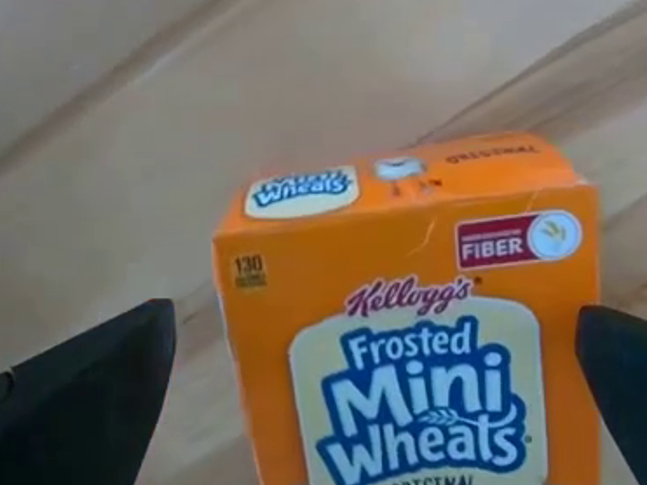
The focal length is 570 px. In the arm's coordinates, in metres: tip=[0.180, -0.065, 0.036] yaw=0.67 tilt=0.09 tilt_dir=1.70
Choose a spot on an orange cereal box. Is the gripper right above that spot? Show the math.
Orange cereal box: pixel (412, 349)
Where the gripper would land: (379, 325)
Gap right in the image ≈ 0.006 m
Gap up in the image ≈ -0.005 m
Image right, in the arm's axes = (cos(yaw), sin(yaw)) = (cos(0.67), sin(0.67)) = (0.784, 0.621)
Image up, in the arm's axes = (-sin(yaw), cos(yaw)) = (-0.621, 0.784)
Move = gap right × image right + gap up × image up = 0.006 × (0.784, 0.621) + (-0.005) × (-0.621, 0.784) = (0.008, 0.000) m
Goal = tip + move = (0.180, -0.065) + (0.008, 0.000) = (0.188, -0.065) m
Distance to move = √(0.008² + 0.000²) = 0.008 m
Lined up (within 0.02 m)? 0.008 < 0.02, so yes
